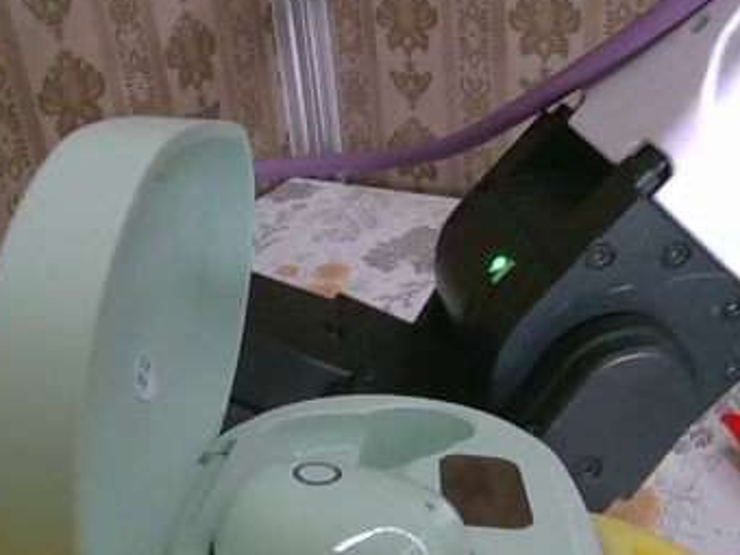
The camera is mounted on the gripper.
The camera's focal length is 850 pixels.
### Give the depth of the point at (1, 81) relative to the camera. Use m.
Approximately 0.612m.

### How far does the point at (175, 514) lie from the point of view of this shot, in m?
Approximately 0.077m.

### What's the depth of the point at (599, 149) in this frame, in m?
Approximately 0.204m.

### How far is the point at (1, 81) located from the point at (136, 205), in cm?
Approximately 62.1cm.

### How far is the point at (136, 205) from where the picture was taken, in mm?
Approximately 61mm.

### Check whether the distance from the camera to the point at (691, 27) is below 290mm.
Yes.

